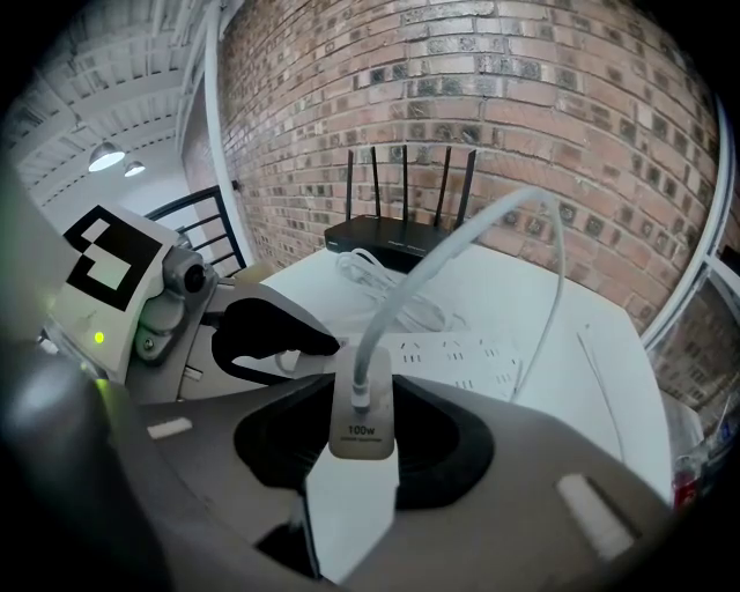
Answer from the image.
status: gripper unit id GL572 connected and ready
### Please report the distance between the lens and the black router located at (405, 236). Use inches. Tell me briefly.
Around 13.1 inches.

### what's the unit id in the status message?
the unit id is GL572.

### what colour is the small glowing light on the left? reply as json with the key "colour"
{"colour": "green"}

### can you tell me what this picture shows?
a fisheye view from a gripper holding a 100w power adapter with a cable plugged in, over a white table with a power strip and a router by a brick wall.

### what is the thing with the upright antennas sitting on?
a white table

